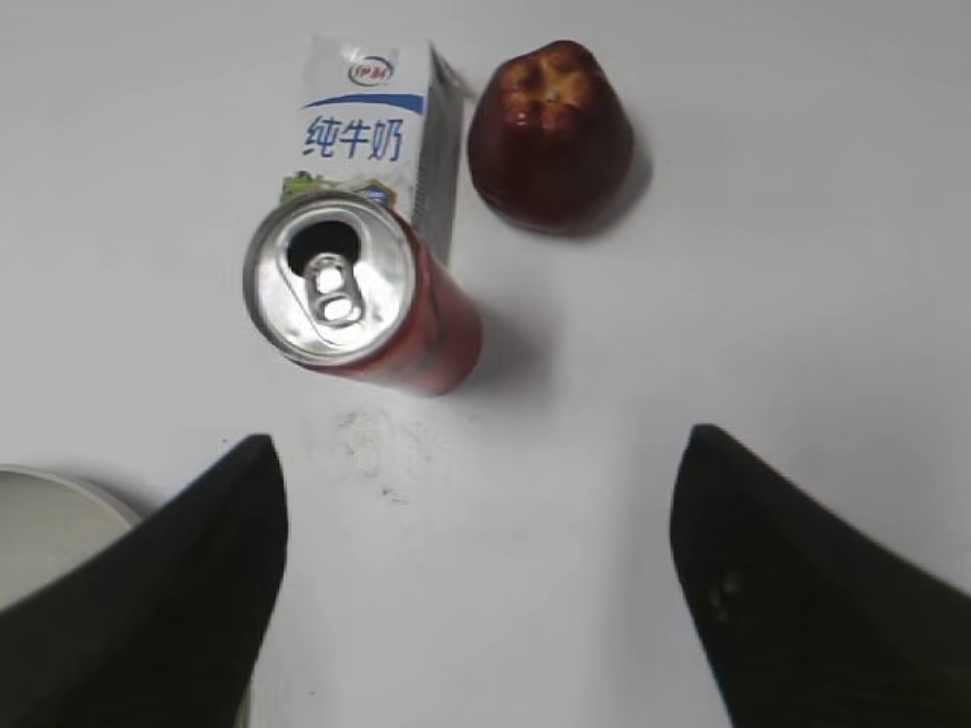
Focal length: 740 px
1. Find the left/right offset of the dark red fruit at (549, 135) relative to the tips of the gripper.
Right 0.03 meters.
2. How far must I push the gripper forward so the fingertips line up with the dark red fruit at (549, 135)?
About 0.19 meters.
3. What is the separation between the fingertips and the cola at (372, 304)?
About 0.11 meters.
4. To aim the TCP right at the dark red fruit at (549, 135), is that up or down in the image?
Up.
